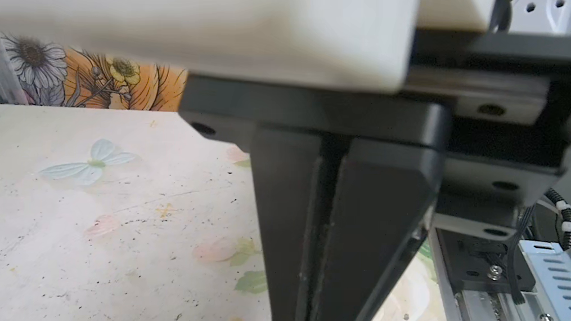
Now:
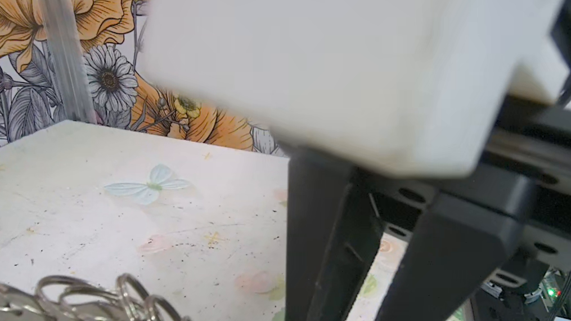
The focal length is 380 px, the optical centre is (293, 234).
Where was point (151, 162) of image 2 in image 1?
[91, 138]
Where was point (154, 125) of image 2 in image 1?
[93, 98]
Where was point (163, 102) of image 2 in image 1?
[97, 71]
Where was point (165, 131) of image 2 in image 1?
[105, 103]
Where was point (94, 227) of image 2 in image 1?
[32, 216]
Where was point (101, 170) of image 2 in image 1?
[35, 153]
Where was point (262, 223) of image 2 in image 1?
[218, 187]
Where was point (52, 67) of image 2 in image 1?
out of view
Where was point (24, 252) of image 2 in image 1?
out of view
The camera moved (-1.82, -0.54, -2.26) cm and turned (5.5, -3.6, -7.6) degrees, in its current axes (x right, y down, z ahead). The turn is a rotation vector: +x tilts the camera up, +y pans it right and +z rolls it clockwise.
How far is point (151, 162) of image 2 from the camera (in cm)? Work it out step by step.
In image 1: (91, 138)
Lens distortion: small, but non-square pixels can throw off triangulation
Depth ≈ 61.1 cm
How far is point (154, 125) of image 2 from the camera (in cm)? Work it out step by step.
In image 1: (93, 98)
Lens distortion: small, but non-square pixels can throw off triangulation
Depth ≈ 78.7 cm
